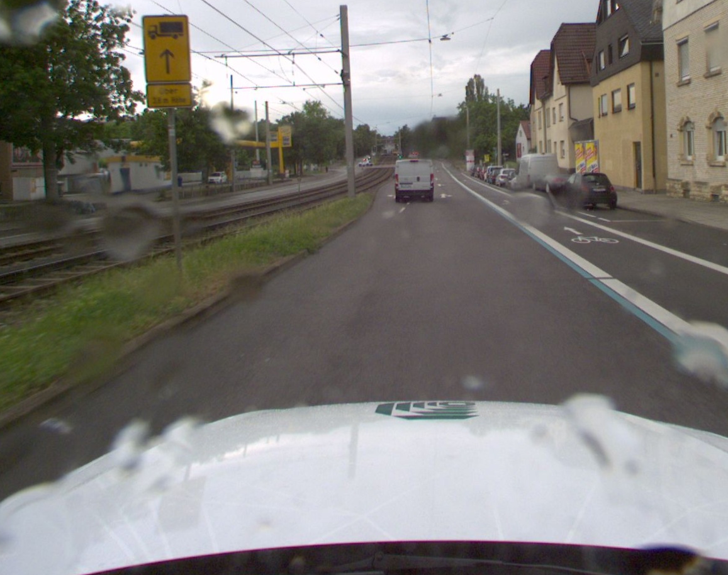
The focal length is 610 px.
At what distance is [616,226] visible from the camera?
16075mm

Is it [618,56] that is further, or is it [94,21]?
[618,56]

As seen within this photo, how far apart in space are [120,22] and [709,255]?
1008cm

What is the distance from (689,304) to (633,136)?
27.1m

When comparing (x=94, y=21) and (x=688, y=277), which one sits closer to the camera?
(x=94, y=21)

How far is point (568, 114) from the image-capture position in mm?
46924

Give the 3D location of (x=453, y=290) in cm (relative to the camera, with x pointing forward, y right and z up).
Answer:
(791, 118, -3)

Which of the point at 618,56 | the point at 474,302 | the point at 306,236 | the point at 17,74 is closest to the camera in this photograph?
the point at 474,302

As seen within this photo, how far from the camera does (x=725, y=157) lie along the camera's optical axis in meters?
20.5

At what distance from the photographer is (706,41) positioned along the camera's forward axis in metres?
20.7

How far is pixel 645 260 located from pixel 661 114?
74.3 feet

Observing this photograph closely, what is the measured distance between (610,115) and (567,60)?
14.8 m

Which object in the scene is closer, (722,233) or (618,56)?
(722,233)

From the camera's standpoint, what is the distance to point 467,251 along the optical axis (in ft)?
38.4

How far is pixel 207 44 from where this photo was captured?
8114mm

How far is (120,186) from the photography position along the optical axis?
56614mm

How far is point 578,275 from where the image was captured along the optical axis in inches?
345

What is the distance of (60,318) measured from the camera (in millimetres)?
6341

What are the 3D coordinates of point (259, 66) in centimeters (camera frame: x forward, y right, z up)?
(831, -145, 305)

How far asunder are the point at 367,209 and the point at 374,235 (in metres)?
9.42

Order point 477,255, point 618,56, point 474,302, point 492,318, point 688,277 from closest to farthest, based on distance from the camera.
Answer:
point 492,318
point 474,302
point 688,277
point 477,255
point 618,56

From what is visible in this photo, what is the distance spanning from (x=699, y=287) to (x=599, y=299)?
5.32 feet

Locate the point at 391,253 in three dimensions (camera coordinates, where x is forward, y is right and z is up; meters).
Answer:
(11.66, 0.56, 0.65)
